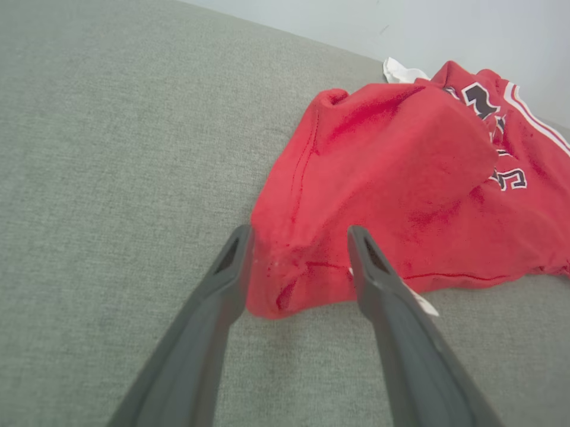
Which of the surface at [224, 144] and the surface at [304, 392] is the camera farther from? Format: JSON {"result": "surface at [224, 144]"}
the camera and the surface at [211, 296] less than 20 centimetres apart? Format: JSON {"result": true}
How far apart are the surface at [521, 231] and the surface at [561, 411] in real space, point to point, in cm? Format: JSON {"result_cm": 11.4}
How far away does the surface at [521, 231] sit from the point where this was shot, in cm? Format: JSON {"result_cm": 19.5}
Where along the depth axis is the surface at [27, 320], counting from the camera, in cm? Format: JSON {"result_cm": 11.5}
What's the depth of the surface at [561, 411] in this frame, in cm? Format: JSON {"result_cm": 15.5}
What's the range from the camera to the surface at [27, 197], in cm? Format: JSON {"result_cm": 14.0}
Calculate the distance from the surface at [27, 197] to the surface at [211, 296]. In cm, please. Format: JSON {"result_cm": 13.1}
